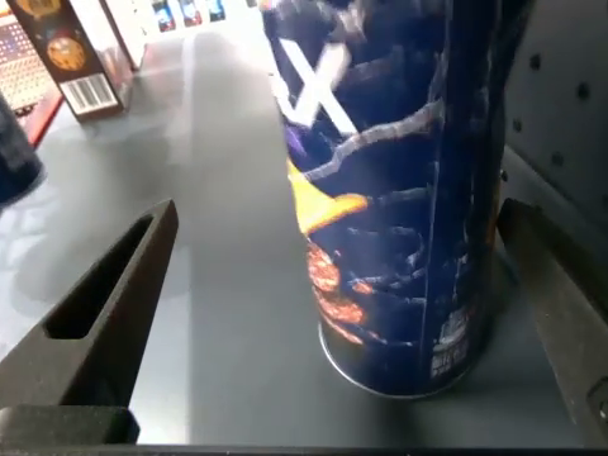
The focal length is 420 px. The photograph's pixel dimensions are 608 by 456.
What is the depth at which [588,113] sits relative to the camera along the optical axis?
136 mm

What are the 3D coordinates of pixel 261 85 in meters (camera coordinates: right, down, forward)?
(-0.041, -0.137, 0.398)

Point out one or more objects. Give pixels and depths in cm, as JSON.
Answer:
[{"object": "upright can", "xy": [399, 228], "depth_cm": 10.1}]

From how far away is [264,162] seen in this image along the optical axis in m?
0.31

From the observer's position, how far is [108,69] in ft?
1.21

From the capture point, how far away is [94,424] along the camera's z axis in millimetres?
60

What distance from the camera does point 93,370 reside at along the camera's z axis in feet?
0.24

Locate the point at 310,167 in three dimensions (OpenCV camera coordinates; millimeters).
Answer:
(2, -14, 98)

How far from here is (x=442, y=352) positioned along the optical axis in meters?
0.14

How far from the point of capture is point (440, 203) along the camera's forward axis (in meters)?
0.10

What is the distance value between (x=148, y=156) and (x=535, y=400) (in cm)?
30.9

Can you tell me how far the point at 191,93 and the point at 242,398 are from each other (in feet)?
1.06

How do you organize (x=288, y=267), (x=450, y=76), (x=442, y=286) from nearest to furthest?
(x=450, y=76), (x=442, y=286), (x=288, y=267)

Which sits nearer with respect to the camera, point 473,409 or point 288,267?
point 473,409

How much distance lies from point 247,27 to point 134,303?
519 millimetres

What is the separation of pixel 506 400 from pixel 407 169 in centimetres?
12.0

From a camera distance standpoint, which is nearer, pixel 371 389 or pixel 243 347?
pixel 371 389

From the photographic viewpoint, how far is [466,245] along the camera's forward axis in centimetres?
10.9
